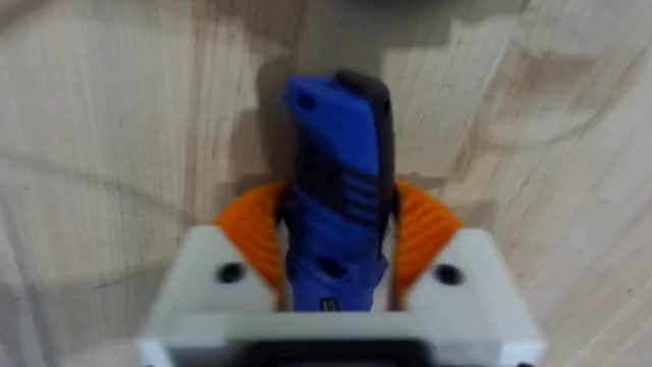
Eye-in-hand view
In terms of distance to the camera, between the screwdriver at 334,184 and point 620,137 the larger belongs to point 620,137.
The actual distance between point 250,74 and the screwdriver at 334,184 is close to 6.3 centimetres.
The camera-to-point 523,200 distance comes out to 22.0 centimetres.
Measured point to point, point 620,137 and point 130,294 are 30.1 centimetres apart.
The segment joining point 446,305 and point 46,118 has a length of 18.9 centimetres.
